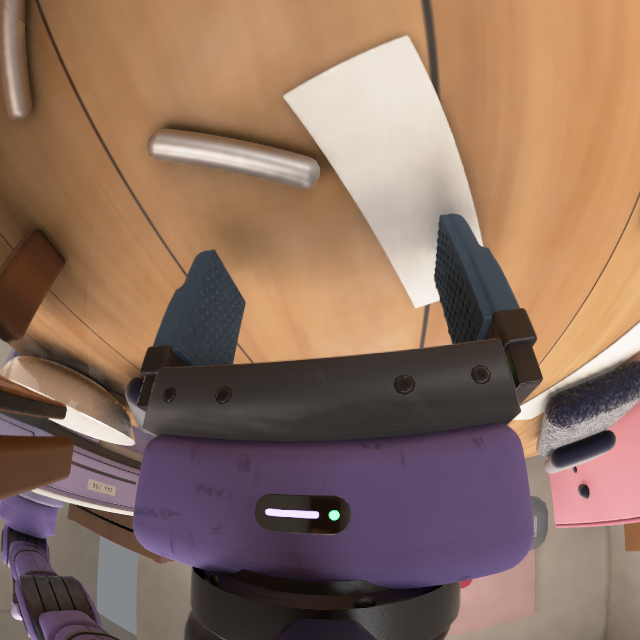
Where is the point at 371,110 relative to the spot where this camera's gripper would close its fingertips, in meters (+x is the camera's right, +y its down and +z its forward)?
(0.014, -0.050, -0.041)

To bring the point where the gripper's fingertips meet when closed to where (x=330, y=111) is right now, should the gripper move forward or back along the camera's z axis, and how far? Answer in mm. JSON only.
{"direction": "back", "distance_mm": 40}

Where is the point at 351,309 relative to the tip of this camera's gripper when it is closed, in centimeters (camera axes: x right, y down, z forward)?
(1.6, 1.9, 5.7)

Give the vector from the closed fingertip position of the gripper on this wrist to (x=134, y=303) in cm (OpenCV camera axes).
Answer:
(-13.7, 1.4, 5.6)

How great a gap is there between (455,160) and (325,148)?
0.174 feet

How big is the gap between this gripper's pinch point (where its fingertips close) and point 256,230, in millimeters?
40

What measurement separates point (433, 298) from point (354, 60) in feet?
0.44

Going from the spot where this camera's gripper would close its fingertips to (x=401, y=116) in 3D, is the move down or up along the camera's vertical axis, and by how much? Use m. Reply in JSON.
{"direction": "up", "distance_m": 0.049}

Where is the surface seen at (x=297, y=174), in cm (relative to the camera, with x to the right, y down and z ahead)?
(-0.8, -5.4, 10.1)

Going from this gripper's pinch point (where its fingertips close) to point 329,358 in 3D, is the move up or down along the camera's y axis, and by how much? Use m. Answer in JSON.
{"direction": "down", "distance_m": 0.035}

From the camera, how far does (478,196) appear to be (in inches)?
4.55

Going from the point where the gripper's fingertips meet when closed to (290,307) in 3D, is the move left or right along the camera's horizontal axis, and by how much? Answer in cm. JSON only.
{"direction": "left", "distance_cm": 2.3}

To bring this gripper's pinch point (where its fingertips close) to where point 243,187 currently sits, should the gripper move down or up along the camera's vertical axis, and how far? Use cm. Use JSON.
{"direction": "up", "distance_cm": 3.2}

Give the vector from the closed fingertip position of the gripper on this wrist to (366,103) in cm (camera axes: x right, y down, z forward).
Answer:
(1.2, -5.2, -4.3)

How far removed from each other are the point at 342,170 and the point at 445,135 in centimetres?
4.4

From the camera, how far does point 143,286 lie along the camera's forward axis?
17.0 centimetres

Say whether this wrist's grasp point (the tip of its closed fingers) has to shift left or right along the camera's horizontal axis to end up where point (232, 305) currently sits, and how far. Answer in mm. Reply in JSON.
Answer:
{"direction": "left", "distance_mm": 45}

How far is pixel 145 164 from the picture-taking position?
0.342 feet

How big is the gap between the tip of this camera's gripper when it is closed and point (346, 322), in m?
0.07

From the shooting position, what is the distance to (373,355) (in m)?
0.07
